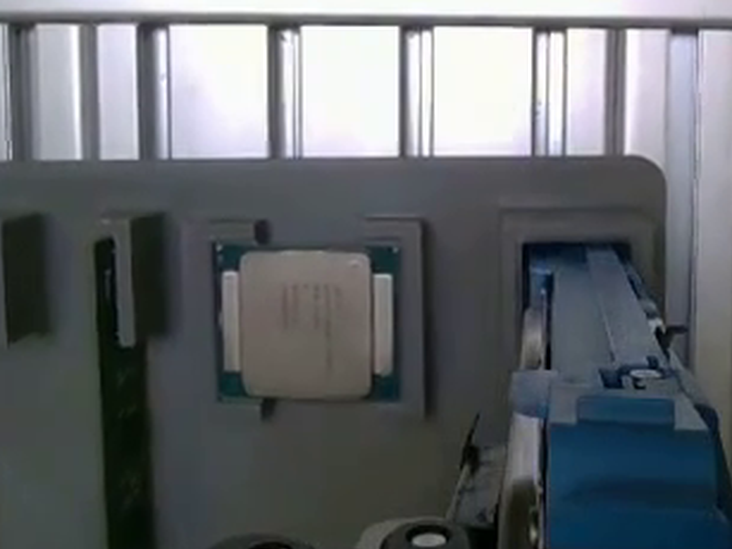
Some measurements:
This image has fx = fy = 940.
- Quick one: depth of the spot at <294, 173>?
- 11.0 inches
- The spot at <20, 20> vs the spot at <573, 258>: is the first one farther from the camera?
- yes
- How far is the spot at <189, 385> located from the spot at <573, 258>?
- 5.3 inches
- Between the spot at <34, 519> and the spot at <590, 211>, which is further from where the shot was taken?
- the spot at <34, 519>
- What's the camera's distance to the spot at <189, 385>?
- 11.6 inches
